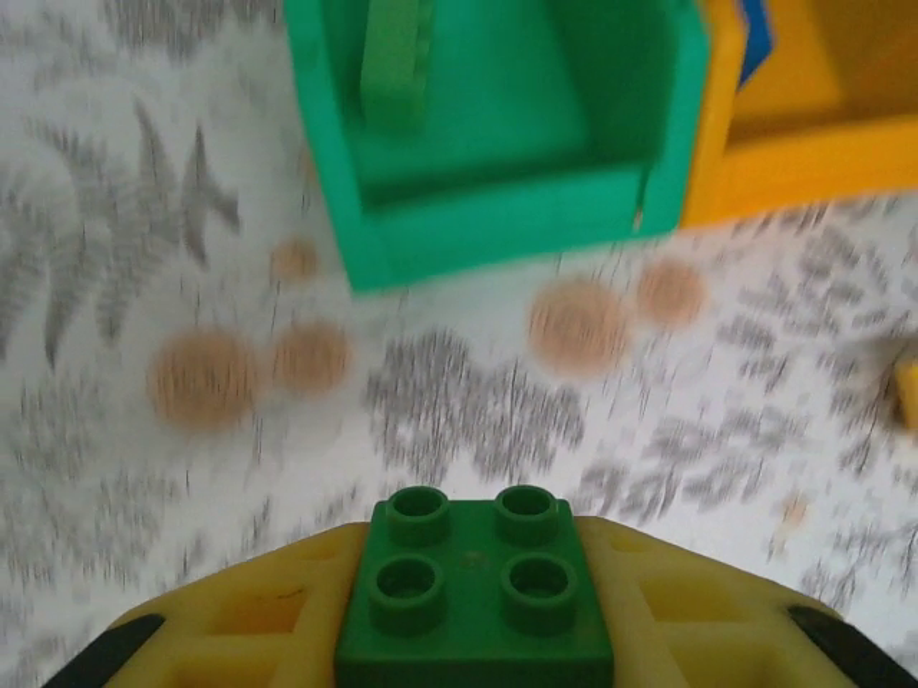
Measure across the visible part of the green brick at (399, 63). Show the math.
Real size: about 2.4 cm
Endpoints: (363, 59), (426, 66)
Apparent size = sqrt((426 - 363)^2 + (66 - 59)^2) = 63 px
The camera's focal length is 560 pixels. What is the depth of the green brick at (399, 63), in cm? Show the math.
Distance from the camera = focal length * real size / apparent size = 560 * 2.4 / 63 = 21.3 cm
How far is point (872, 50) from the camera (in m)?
0.234
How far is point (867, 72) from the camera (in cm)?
23.8
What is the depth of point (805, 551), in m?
0.216
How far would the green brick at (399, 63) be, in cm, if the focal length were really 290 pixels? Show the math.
Distance from the camera = focal length * real size / apparent size = 290 * 2.4 / 63 = 11.0 cm
